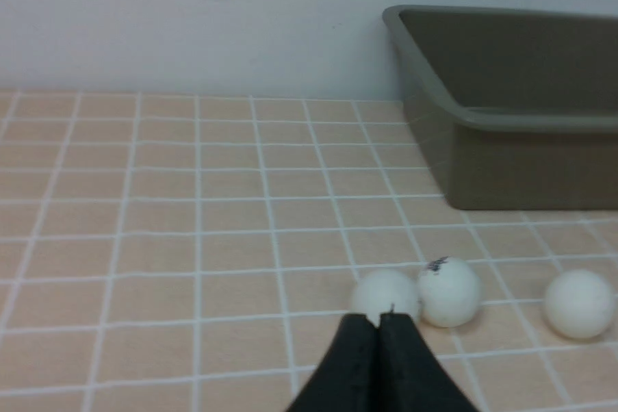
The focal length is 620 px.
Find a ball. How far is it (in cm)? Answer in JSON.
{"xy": [578, 296], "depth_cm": 35.0}
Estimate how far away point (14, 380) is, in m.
0.289
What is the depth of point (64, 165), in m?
0.438
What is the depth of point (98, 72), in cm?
53.8
